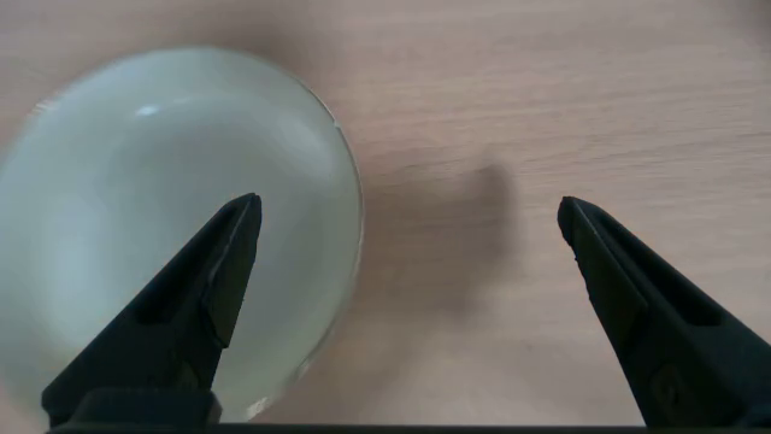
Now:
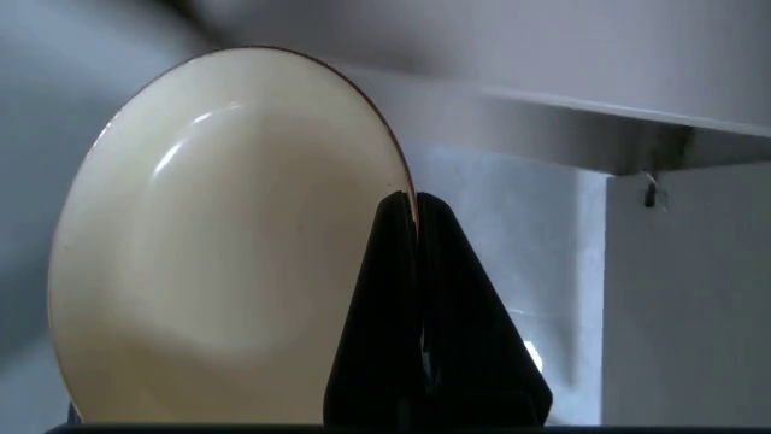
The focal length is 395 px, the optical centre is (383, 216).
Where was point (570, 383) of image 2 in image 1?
out of view
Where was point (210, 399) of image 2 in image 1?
out of view
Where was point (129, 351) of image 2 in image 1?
out of view
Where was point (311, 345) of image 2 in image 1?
out of view
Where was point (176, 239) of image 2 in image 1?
out of view
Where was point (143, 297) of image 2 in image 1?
out of view
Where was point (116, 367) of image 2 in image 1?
out of view
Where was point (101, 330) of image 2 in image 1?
out of view
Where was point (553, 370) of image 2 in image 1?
out of view
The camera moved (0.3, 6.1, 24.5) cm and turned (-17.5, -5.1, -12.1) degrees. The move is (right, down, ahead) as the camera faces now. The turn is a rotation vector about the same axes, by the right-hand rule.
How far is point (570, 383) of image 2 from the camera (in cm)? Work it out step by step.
Same point in image 1: out of view, so can't triangulate
Estimated depth ≈ 64.5 cm
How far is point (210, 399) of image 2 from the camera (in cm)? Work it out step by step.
Same point in image 1: out of view, so can't triangulate
Estimated depth ≈ 15.9 cm
